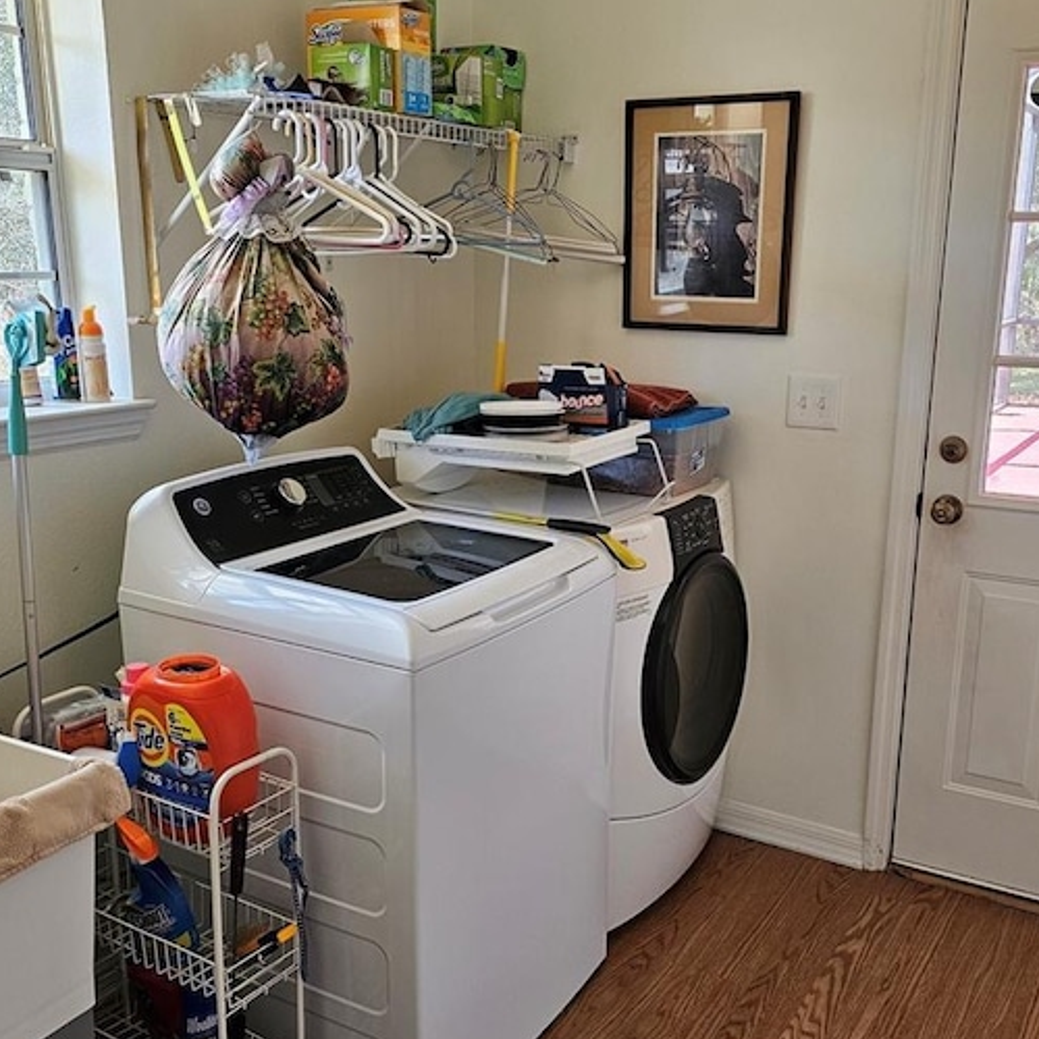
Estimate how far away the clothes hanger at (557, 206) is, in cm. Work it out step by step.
Opposite edges: (531, 138), (586, 262)
True size ≈ 32.6 cm
Apparent size = √((586 - 531)² + (262 - 138)²) = 136 px
Focal length ≈ 1180 px
Depth = focal length × true size / apparent size = 1180 × 32.6 / 136 = 282.9 cm
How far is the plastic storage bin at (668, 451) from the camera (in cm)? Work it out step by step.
Opposite edges: (591, 479), (727, 434)
True size ≈ 31.1 cm
Apparent size = √((727 - 591)² + (479 - 434)²) = 143 px
Depth = focal length × true size / apparent size = 1180 × 31.1 / 143 = 256.6 cm
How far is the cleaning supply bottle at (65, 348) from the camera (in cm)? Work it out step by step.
Opposite edges: (62, 307), (67, 401)
True size ≈ 17.4 cm
Apparent size = √((67 - 62)² + (401 - 307)²) = 94 px
Depth = focal length × true size / apparent size = 1180 × 17.4 / 94 = 218.4 cm
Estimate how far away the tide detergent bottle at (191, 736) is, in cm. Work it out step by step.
Opposite edges: (202, 654), (202, 812)
True size ≈ 23.1 cm
Apparent size = 812 - 654 = 158 px
Depth = focal length × true size / apparent size = 1180 × 23.1 / 158 = 172.5 cm
